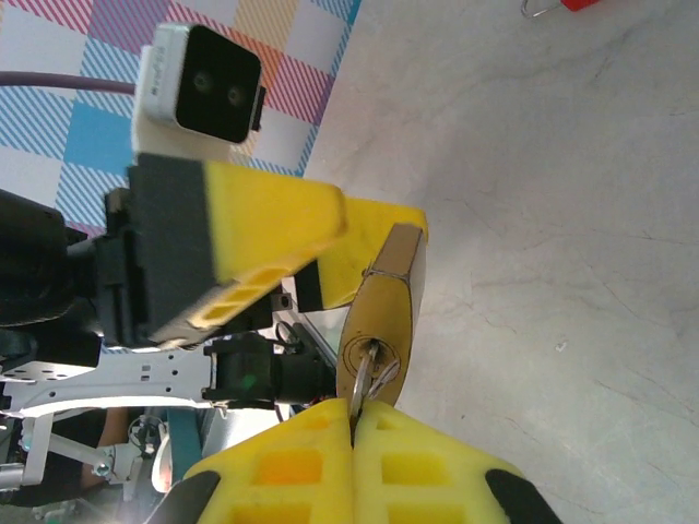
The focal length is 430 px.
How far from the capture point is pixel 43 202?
620 millimetres

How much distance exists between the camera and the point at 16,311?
0.19m

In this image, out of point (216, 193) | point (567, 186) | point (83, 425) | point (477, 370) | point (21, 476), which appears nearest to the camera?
point (216, 193)

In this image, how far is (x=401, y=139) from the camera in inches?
19.98

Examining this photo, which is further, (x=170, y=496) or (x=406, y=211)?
(x=406, y=211)

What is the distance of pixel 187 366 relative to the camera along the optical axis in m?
0.46

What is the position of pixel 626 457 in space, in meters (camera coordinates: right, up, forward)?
(0.173, -0.119, 0.260)

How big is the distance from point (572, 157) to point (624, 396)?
17.3 centimetres

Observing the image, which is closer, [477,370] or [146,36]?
[477,370]

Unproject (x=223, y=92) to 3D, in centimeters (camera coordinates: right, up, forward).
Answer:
(-5.2, 7.4, 18.4)

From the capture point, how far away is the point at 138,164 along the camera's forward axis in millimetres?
130

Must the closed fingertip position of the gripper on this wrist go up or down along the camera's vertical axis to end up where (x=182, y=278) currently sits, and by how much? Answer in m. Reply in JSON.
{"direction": "up", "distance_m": 0.031}

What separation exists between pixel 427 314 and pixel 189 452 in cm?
66.3

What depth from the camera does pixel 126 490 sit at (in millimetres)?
1234

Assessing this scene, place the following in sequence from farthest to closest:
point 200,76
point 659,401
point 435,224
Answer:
point 435,224
point 659,401
point 200,76

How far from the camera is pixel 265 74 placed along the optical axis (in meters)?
0.69

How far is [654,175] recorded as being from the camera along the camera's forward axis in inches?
10.77

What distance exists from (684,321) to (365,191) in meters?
0.37

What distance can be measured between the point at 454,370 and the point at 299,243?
30.4cm

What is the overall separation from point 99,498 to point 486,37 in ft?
5.36

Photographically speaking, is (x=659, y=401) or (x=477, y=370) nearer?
(x=659, y=401)

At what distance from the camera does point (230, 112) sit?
189 mm

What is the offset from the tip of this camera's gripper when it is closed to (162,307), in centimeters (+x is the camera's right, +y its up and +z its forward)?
(-5.5, 2.2, 3.2)

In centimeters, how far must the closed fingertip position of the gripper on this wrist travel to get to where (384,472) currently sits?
2.4

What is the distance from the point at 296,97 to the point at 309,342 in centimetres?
41.2

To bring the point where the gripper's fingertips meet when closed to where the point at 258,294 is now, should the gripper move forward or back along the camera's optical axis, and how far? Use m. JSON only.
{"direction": "forward", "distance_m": 0.038}

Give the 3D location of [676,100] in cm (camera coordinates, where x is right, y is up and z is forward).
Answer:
(21.1, 10.3, 27.0)
